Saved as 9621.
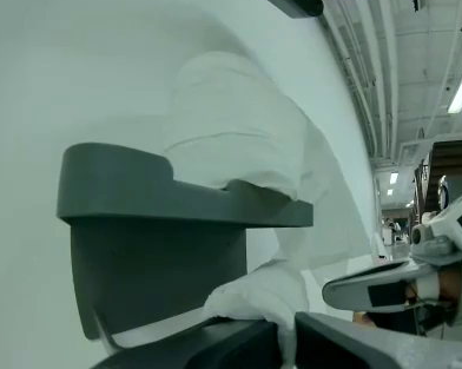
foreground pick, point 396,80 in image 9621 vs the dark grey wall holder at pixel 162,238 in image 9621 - The dark grey wall holder at pixel 162,238 in image 9621
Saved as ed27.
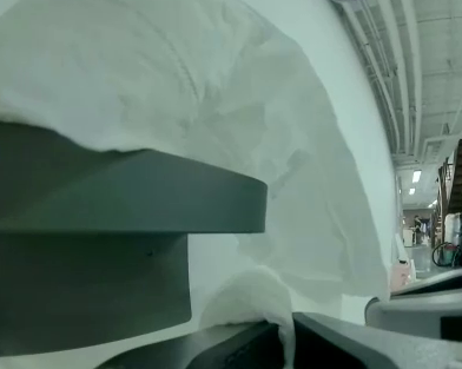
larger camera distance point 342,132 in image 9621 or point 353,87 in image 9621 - Point 353,87 in image 9621
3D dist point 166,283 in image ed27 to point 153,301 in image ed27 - 1.6 cm
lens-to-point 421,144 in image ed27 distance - 196.5 cm
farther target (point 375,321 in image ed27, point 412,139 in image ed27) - Point 412,139 in image ed27
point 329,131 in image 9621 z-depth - 59.3 cm
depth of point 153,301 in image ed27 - 11.2 cm
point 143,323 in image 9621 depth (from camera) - 11.3 cm
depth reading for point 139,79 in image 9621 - 15.1 cm
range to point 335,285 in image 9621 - 11.8 cm
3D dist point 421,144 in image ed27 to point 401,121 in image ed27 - 100.7 cm
